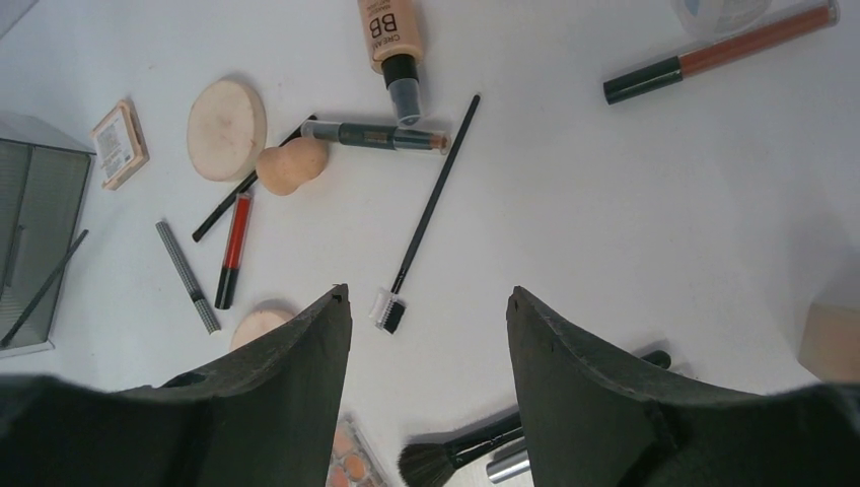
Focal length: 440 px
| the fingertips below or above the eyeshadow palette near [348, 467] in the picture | above |
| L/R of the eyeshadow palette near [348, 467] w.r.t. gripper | left |
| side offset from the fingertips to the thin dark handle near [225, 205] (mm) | 185 left |
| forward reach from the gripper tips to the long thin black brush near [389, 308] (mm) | 81 |
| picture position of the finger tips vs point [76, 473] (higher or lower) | higher |
